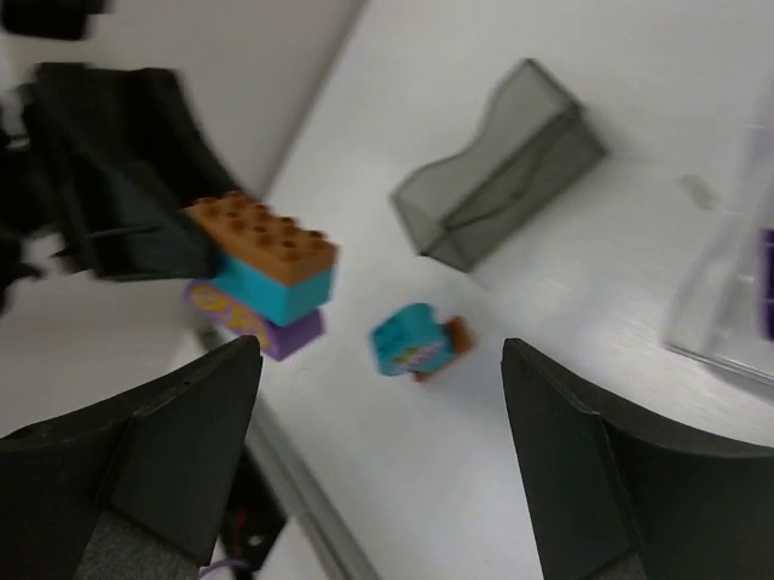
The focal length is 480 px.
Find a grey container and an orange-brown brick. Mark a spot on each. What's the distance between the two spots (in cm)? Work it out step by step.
Grey container: at (463, 202), depth: about 44.8 cm
Orange-brown brick: at (283, 250), depth: about 18.2 cm
Offset across the image: about 12.5 cm
Depth offset = 44.8 - 18.2 = 26.6 cm
Distance = sqrt(offset across the image^2 + depth offset^2) = sqrt(12.5^2 + 26.6^2) = 29.4 cm
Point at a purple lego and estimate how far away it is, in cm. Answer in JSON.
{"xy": [281, 341], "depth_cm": 20.0}
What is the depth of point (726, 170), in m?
0.306
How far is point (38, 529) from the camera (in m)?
0.062
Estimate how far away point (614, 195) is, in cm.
35.3
